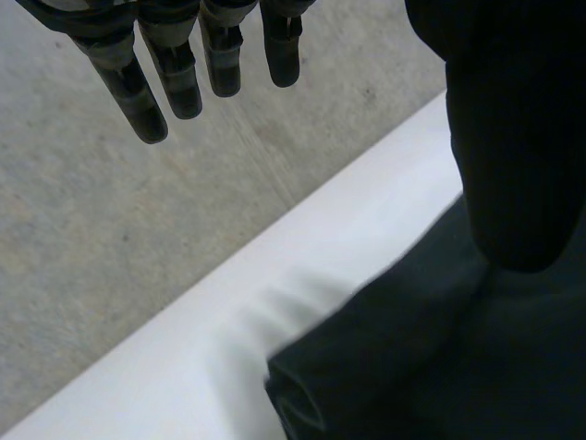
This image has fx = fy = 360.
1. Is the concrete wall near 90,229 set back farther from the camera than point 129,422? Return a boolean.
true
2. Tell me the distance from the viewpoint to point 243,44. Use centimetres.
~49.2 centimetres
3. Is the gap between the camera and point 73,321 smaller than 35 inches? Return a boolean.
true
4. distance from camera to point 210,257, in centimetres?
~48.2 centimetres
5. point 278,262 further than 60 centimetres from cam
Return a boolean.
false
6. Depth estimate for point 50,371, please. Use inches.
~16.1 inches
